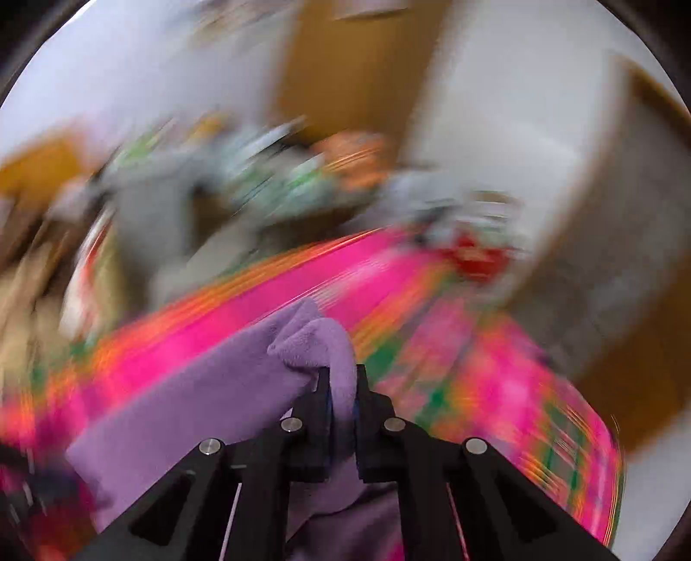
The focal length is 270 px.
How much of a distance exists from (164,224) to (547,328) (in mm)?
2283

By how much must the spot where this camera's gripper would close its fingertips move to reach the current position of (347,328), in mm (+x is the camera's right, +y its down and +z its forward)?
(4, -8, 166)

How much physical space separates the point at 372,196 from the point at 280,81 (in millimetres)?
1024

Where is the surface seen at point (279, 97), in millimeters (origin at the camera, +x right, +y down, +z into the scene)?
(-377, -1217, 1195)

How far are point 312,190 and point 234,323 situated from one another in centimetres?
70.4

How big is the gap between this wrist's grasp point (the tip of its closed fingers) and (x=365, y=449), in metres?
0.062

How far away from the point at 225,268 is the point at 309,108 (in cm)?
94.8

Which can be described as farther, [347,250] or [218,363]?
[347,250]

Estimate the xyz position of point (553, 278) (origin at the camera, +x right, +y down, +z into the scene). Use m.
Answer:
(1.299, -0.153, 1.257)

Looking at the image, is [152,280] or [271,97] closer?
[152,280]

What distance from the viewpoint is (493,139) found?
40.74 inches

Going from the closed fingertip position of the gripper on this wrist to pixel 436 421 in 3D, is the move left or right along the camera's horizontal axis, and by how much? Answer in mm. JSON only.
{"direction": "right", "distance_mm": 93}

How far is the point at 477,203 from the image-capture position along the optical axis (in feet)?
3.760

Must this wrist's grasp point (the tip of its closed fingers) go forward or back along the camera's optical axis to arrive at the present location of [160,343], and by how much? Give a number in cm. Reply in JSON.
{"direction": "forward", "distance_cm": 8.5}

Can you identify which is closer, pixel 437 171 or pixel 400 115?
pixel 400 115

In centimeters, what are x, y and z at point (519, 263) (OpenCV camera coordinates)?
(96.0, -21.3, 120.6)

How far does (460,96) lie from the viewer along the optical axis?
3.375 feet

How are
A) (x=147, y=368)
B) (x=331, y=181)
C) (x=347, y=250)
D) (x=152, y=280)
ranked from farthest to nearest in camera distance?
(x=152, y=280) → (x=331, y=181) → (x=347, y=250) → (x=147, y=368)

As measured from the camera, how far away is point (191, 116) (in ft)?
3.428

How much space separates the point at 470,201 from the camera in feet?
3.881

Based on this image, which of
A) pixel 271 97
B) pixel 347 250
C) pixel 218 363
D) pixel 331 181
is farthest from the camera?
pixel 271 97

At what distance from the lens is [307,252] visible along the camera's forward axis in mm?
377

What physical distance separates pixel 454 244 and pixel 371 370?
112.9 centimetres

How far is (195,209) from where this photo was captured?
50.70 inches

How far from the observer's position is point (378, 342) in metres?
0.292

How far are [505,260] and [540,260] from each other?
219 mm

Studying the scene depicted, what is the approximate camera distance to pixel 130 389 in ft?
0.564
